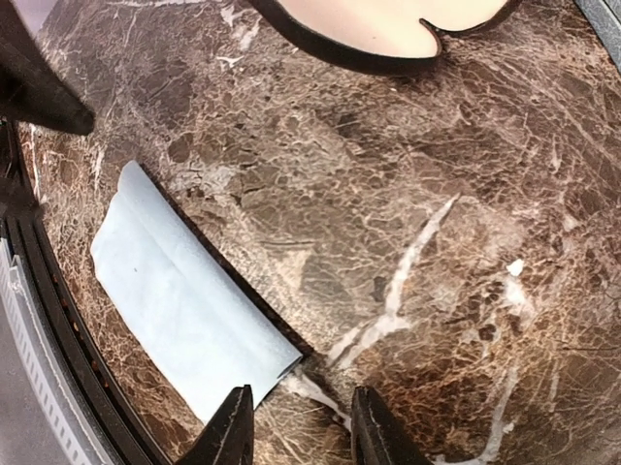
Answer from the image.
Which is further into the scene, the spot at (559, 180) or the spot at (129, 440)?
spot at (129, 440)
